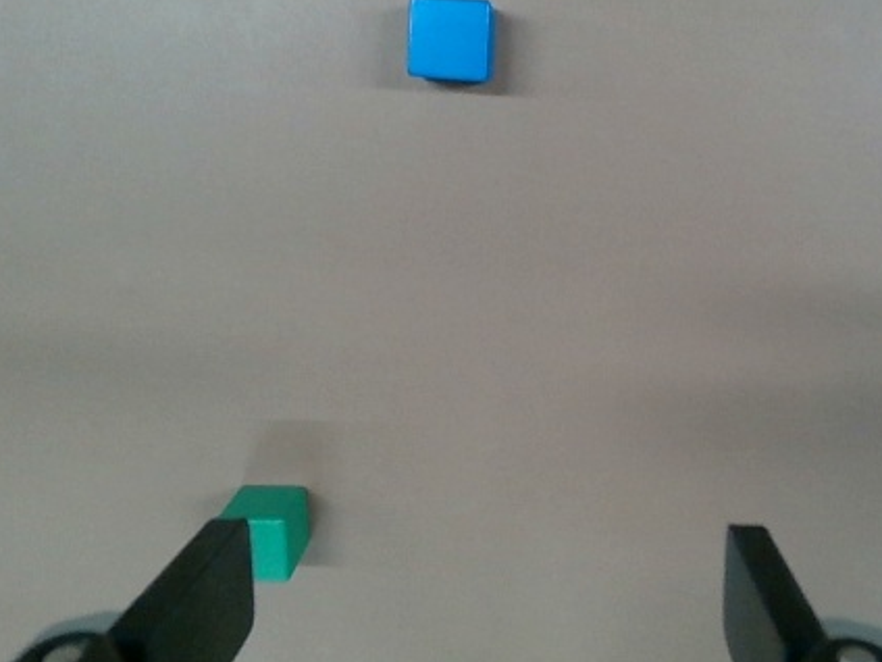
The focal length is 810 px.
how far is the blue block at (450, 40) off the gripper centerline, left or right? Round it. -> My estimate is 5 cm to the left.
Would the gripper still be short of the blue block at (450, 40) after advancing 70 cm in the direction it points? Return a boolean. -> False
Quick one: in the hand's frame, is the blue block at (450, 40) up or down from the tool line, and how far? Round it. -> You'd move 15 cm up.
